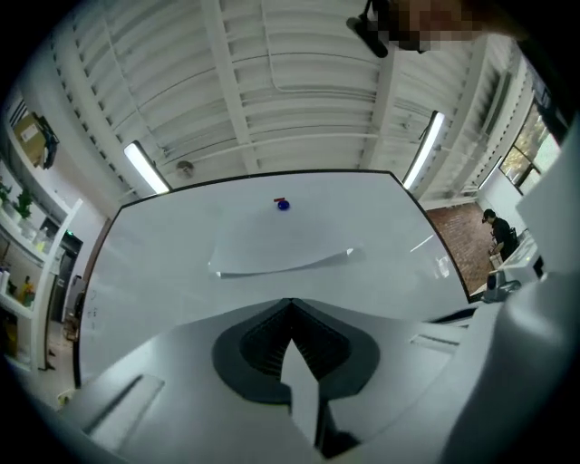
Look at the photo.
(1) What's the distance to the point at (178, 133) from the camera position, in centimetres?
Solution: 103.9 centimetres
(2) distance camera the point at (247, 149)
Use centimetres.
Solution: 127.0 centimetres
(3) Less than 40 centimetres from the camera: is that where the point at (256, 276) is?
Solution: yes
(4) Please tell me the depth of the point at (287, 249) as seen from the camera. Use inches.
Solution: 10.7 inches
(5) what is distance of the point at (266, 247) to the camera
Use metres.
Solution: 0.274 metres
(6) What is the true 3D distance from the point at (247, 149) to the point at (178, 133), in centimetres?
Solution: 82.8 centimetres
